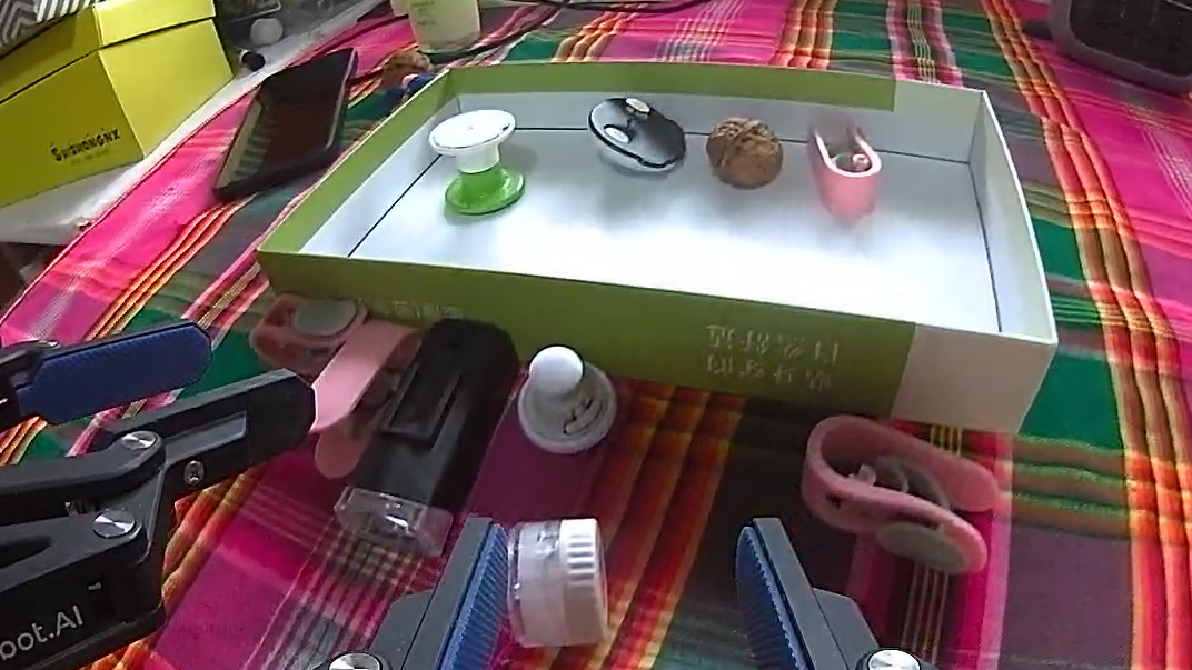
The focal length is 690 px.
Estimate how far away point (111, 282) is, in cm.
28.6
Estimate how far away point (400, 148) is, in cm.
27.4
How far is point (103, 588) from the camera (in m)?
0.075
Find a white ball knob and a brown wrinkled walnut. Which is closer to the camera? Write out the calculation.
White ball knob: pixel (555, 370), depth ≈ 16.1 cm
Brown wrinkled walnut: pixel (741, 150), depth ≈ 23.8 cm
Comparison: 16.1 < 23.8
Answer: white ball knob
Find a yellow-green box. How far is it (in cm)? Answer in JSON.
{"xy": [105, 85], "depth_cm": 35.9}
